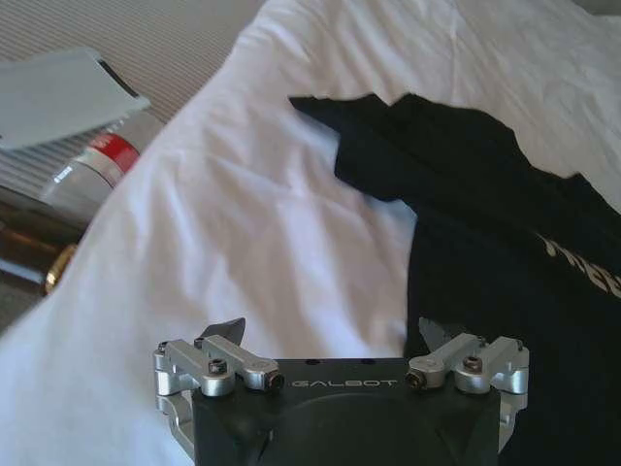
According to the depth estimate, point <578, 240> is 20.1 inches from the camera.
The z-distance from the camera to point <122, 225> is 11.9 inches.
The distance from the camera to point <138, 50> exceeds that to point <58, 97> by 4.3 inches.
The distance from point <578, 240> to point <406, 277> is 12.1 inches.
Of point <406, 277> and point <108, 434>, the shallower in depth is point <108, 434>.
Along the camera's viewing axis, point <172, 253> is 11.7 inches out.
